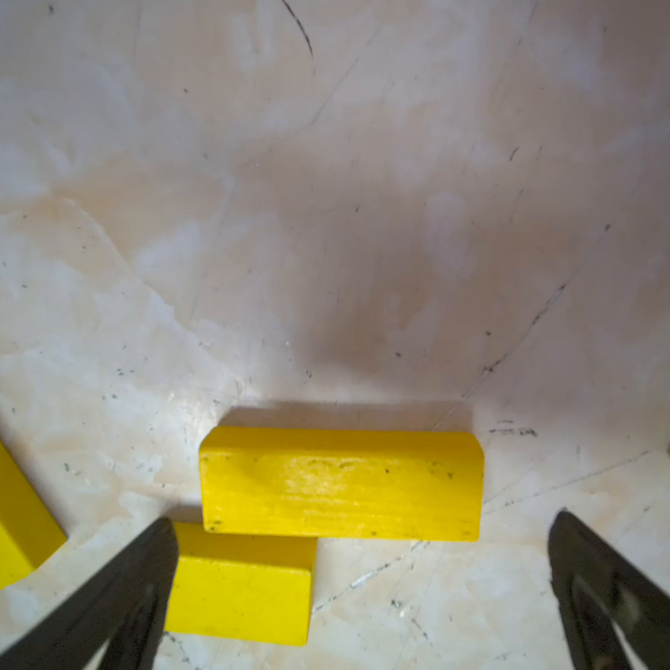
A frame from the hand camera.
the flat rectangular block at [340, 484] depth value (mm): 120
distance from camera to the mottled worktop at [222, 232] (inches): 4.8
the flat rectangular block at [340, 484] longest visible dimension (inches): 3.6
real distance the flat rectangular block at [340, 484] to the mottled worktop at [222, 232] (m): 0.085
